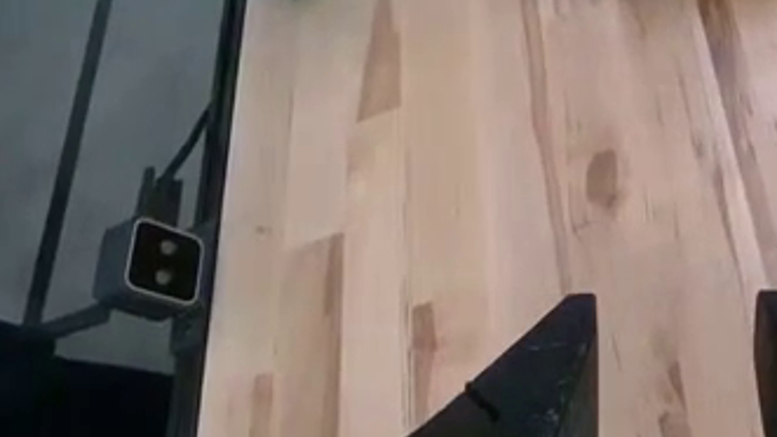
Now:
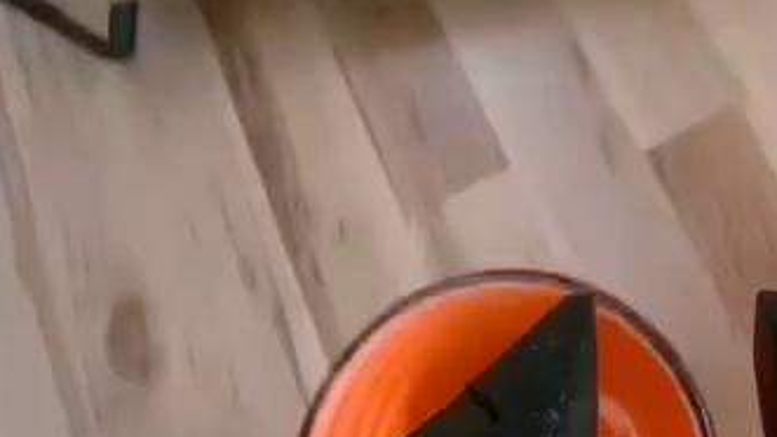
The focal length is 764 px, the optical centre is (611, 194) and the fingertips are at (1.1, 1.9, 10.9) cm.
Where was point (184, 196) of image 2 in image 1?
[656, 85]
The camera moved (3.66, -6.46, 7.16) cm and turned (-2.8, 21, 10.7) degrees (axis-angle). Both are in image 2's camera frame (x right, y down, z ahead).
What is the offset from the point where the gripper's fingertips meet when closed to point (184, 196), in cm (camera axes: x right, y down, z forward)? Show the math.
Match in image 1: (656, 85)
Lens distortion: small
Corrected for the turn = (656, 85) rotated by (2.8, -21, -10.7) degrees = (342, 60)
Parallax in x = 342 - 184 = 158 px
Pixels from centre = 342 - 611 = -269 px
Depth = (focal length × move right - pixels from centre × move ahead) / parallax = (764 × 3.66 - (-269) × 7.16) / 158 = (2796.24 - (-1926.04)) / 158 = 4722.28 / 158 = 29.9 cm
Right of the camera ≈ -16.9 cm
Down from the camera ≈ 0.1 cm
From the fingertips = (right, down, depth) - fingertips = (-16.9, 0.1, 29.9) - (1.1, 1.9, 10.9) = (-18.0, -1.8, 19.0) cm
Between the fingers? no
